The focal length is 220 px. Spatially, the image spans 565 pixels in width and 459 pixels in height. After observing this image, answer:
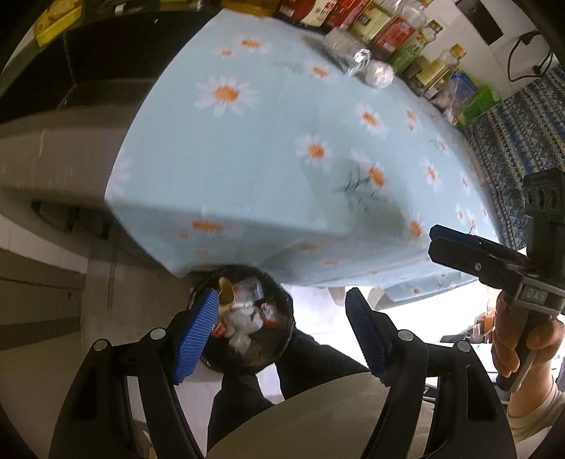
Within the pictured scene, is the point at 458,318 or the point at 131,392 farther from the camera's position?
the point at 458,318

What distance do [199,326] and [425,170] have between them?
13.37 inches

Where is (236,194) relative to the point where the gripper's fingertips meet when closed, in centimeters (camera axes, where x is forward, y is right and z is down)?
(2.0, -3.3, -6.4)

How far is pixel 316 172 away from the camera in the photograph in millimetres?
182

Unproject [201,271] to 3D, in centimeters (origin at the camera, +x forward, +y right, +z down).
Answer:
(53.3, -21.2, 9.3)

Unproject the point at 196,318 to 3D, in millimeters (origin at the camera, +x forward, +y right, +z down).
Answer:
(87, -39, 37)

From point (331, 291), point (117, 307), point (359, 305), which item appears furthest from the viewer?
point (331, 291)

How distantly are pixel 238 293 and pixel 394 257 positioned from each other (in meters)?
0.366

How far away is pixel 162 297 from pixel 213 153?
873 millimetres

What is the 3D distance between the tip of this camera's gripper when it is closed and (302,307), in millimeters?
1004

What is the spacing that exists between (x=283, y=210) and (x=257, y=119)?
0.292 feet

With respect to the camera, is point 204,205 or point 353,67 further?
point 353,67

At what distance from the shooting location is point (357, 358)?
43.90 inches

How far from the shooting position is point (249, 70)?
19.0 centimetres

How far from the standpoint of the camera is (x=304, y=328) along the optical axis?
104.9 centimetres

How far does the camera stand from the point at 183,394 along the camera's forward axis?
71.4cm

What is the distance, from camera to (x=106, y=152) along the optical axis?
0.119m

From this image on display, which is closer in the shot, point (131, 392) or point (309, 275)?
point (309, 275)

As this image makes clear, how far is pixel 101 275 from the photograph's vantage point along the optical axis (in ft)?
2.341

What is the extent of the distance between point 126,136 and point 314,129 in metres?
0.172

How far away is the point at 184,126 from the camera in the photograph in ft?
0.482

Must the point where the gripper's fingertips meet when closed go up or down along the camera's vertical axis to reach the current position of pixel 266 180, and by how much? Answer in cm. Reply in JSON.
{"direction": "up", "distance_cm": 7.6}

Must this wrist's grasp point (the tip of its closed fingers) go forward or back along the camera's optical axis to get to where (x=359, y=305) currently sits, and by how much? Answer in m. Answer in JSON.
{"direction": "back", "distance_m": 0.033}

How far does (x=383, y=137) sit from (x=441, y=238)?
177 mm

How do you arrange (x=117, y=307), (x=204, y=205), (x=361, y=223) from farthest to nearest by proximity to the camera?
(x=117, y=307) > (x=361, y=223) > (x=204, y=205)

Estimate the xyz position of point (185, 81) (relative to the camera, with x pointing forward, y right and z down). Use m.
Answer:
(0.157, -0.096, -0.151)

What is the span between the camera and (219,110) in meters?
0.162
